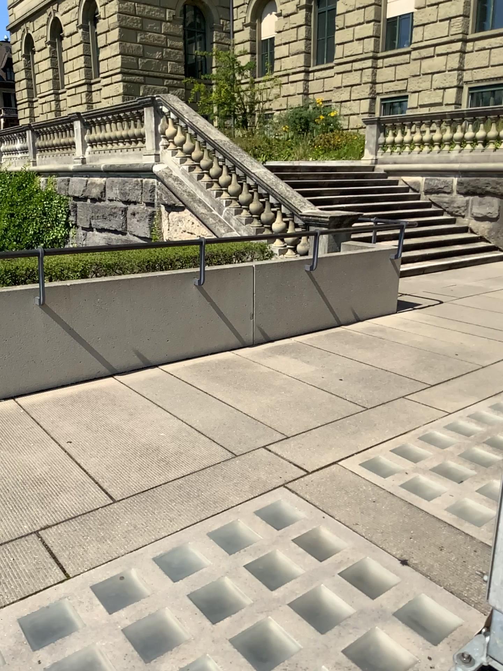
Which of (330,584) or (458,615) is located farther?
(330,584)

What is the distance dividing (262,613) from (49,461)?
5.22ft

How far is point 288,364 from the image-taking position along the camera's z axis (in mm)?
4711

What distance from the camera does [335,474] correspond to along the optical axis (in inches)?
117

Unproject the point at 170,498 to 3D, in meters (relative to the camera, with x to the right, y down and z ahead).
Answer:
(-0.40, 0.84, 2.74)

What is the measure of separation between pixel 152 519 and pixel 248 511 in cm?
45

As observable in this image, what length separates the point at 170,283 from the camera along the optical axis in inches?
184

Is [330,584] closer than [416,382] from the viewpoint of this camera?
Yes

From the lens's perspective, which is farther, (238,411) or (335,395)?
(335,395)

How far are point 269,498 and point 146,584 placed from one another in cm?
79

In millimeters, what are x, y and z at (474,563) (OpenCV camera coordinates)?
(927, 974, 2291)

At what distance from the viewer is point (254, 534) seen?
2.44m

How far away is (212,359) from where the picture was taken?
484 centimetres

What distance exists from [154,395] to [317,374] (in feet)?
4.32

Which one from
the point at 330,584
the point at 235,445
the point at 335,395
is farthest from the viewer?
the point at 335,395

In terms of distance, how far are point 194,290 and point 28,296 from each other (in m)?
1.41

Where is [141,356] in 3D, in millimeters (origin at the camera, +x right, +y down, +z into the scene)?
(-899, 234, 4566)

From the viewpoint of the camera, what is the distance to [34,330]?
397cm

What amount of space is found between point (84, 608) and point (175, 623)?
355 mm

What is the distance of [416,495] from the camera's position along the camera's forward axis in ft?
9.12

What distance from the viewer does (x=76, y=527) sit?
250 cm

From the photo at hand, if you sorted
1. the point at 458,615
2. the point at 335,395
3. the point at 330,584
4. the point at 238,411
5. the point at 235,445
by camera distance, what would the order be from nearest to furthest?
the point at 458,615, the point at 330,584, the point at 235,445, the point at 238,411, the point at 335,395

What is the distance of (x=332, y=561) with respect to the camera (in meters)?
2.28
